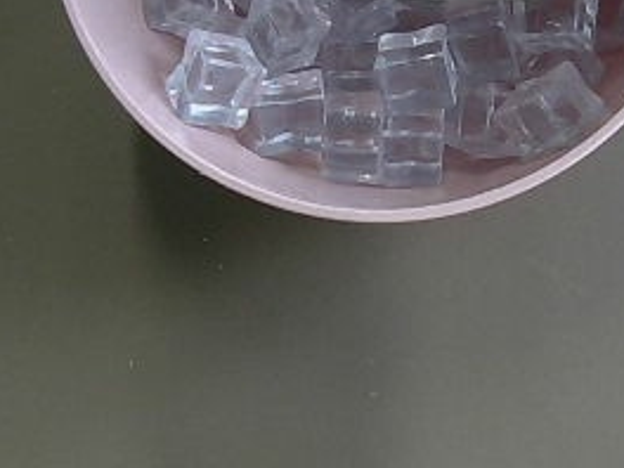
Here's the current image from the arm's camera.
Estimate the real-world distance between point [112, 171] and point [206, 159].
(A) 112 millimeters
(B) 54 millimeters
(A)
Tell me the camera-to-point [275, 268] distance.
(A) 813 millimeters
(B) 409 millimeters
(B)
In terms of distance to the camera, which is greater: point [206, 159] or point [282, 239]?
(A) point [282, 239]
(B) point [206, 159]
(A)
